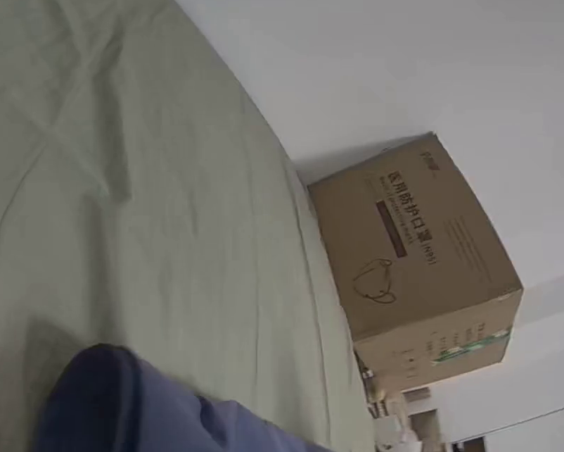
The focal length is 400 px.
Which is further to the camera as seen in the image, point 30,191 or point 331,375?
point 331,375

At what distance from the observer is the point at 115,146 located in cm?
26.6

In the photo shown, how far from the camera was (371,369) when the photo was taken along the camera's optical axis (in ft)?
3.89

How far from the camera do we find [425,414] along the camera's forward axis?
6.117 feet

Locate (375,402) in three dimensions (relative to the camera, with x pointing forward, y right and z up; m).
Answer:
(1.187, 0.323, -0.530)

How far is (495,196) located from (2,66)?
177.3cm

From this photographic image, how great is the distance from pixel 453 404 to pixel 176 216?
128.78 inches

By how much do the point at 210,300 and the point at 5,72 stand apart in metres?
0.21

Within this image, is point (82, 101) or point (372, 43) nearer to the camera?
point (82, 101)

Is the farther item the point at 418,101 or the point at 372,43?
the point at 418,101

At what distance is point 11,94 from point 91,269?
11.3 centimetres

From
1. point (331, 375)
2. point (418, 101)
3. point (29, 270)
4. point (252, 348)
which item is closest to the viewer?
point (29, 270)

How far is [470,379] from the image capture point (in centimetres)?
294.3

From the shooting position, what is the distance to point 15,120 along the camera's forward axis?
0.585ft

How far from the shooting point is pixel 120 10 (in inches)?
17.40

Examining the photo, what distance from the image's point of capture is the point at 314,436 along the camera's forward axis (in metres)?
0.43

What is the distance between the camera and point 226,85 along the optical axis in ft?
2.73

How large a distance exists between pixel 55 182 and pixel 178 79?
36.6cm

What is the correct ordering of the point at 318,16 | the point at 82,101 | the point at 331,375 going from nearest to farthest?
the point at 82,101
the point at 331,375
the point at 318,16

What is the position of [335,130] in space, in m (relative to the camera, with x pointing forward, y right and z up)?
(1.279, 0.175, 0.303)

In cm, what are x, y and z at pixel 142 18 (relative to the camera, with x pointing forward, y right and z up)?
(50.9, -16.7, 30.3)

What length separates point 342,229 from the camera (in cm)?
126.2

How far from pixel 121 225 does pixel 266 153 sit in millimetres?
660
